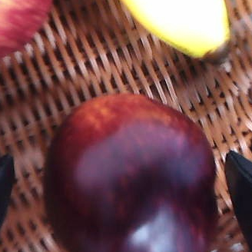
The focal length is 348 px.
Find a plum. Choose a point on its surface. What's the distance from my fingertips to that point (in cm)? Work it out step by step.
Where the fingertips would meet: at (124, 162), depth ≈ 12.3 cm
Plum: at (131, 178), depth ≈ 10.1 cm
Forward = object depth − fingertip depth = 10.1 − 12.3 = -2.2 cm
Right of the fingertips ≈ 0.2 cm
Down from the fingertips ≈ -0.1 cm
Straight-line distance = √(forward² + right² + down²) = √((-2.2)² + 0.2² + (-0.1)²) = 2.2 cm
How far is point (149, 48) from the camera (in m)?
0.163
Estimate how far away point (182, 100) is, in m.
0.164
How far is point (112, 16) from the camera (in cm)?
16.1
